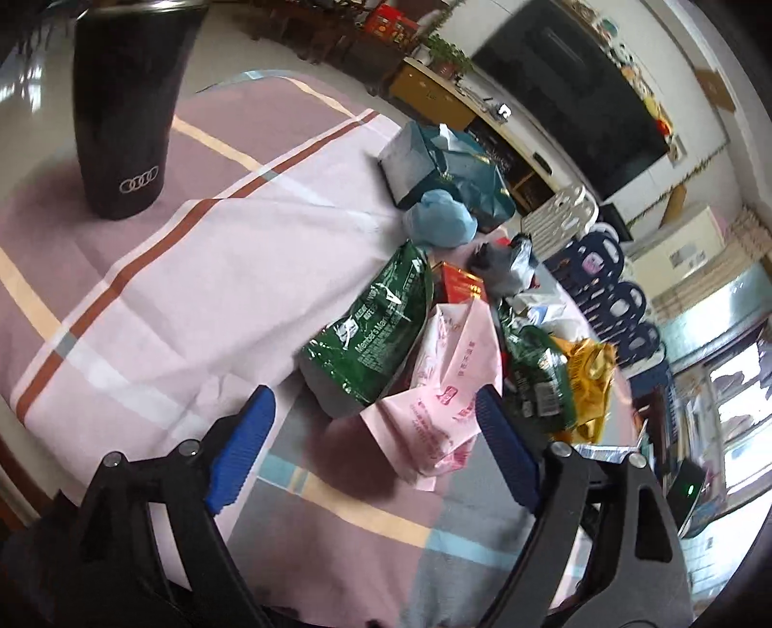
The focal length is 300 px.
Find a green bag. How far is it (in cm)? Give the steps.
Location: (363, 351)
Edge pixels: (350, 308), (404, 361)
Size in pixels = sqrt((404 - 350)**2 + (361 - 308)**2) = 76 px
Actual size ~ 4.3 cm
Distance from the camera = focal length * actual size / size in pixels = 300 * 4.3 / 76 = 17.0 cm
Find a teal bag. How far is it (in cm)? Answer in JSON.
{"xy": [422, 160], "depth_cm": 26.3}
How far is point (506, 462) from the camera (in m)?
0.081
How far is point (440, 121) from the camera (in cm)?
179.0
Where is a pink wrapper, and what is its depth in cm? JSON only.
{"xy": [424, 428], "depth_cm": 12.3}
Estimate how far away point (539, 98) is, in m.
1.630
